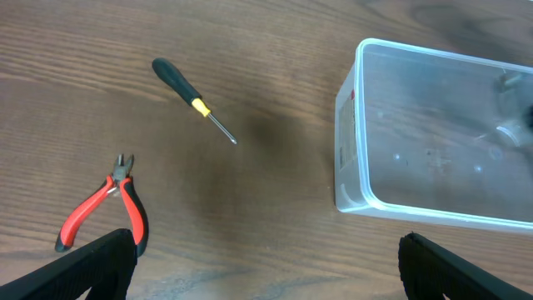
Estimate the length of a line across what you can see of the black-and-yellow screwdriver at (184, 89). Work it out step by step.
Real span ≈ 15.4 cm
Edges: (154, 59), (236, 142)
Span in pixels = √((236 - 154)² + (142 - 59)²) = 117 px
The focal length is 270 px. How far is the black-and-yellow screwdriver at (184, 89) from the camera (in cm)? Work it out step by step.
Distance = focal length × real span / span in pixels = 270 × 15.4 / 117 = 35.5 cm
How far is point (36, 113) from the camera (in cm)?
30.9
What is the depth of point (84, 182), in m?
0.289
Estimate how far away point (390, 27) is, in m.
0.445
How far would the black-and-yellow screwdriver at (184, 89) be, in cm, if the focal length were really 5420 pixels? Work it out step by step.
Distance = focal length × real span / span in pixels = 5420 × 15.4 / 117 = 713.4 cm
